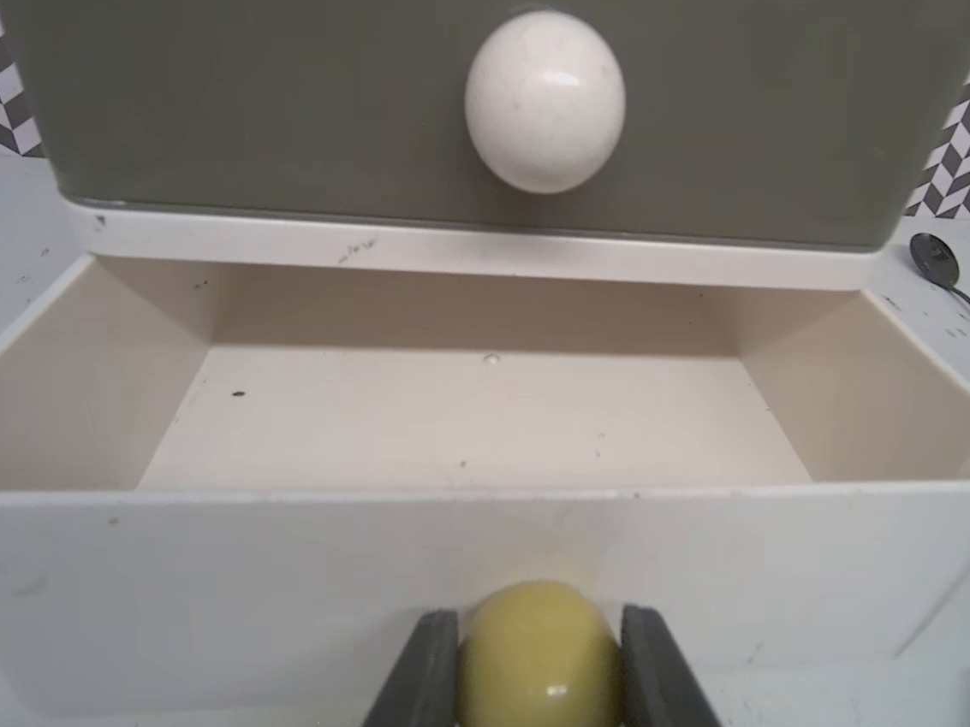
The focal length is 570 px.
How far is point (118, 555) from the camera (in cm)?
8.9
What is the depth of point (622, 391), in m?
0.19
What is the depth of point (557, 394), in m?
0.19
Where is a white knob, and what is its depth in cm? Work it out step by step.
Position in the image: (545, 76)
Endpoints: (465, 102), (624, 102)
Apparent span = 624 - 465 = 159 px
Real span ≈ 2.9 cm
Distance = focal length × real span / apparent span = 570 × 2.9 / 159 = 10.4 cm
